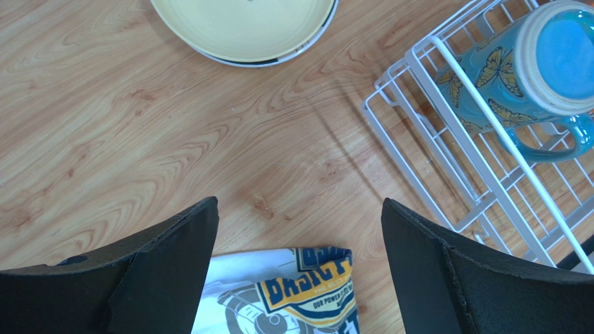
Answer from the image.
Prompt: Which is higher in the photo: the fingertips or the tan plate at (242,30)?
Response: the tan plate at (242,30)

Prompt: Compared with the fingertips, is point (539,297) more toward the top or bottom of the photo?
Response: bottom

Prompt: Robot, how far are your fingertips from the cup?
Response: 19.3 cm

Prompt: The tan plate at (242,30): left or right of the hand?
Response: left

